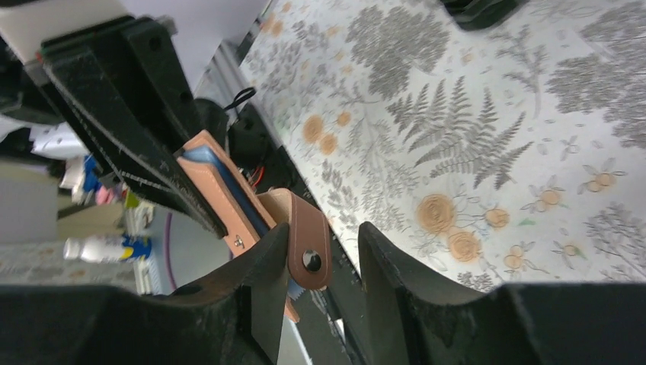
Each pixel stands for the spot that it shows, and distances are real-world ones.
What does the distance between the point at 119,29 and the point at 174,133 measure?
60 mm

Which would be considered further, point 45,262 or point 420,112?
point 45,262

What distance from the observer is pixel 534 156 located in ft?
0.905

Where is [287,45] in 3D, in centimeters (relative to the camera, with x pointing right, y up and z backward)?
(-6.2, 22.8, -52.9)

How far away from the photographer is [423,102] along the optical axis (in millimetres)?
352

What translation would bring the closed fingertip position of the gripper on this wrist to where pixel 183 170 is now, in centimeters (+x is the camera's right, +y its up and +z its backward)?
(-8.2, 2.7, -4.0)

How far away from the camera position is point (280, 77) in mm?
530

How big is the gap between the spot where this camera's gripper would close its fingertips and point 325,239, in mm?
11

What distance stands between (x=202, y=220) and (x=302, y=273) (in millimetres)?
90

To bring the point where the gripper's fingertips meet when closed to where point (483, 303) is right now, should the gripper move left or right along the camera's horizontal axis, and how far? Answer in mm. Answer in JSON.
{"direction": "right", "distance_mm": 18}

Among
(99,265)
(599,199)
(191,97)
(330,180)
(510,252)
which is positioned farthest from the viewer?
(99,265)

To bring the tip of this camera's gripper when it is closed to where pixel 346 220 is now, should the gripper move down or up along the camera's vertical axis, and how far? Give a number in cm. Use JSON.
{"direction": "down", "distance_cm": 2.4}

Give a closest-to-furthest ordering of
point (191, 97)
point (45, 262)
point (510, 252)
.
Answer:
point (191, 97)
point (510, 252)
point (45, 262)

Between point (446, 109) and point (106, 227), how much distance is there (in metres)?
2.656

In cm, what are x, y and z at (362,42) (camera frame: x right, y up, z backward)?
(4.7, 18.6, -42.2)

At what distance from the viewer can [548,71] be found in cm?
27.8

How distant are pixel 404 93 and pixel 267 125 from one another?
24.7cm

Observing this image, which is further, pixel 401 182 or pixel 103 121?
pixel 401 182

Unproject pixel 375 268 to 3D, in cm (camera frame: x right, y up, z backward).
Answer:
(1.4, -2.3, -9.1)

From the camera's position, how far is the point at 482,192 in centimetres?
30.0

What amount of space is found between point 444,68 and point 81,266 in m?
2.354

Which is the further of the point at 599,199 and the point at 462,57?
the point at 462,57

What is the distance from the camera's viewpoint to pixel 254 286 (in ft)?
0.248

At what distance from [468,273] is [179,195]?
0.252 m

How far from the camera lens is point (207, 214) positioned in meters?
0.194

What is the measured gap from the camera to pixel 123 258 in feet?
2.424

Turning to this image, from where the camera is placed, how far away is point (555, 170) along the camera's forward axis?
26.4 cm
